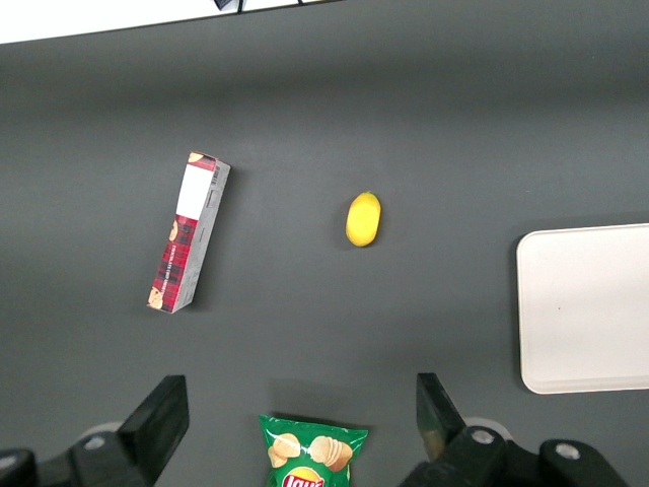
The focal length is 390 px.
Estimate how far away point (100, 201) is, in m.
0.654
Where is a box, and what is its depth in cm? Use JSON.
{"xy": [206, 172], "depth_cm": 55.6}
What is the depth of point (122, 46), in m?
0.635
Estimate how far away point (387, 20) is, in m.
0.613
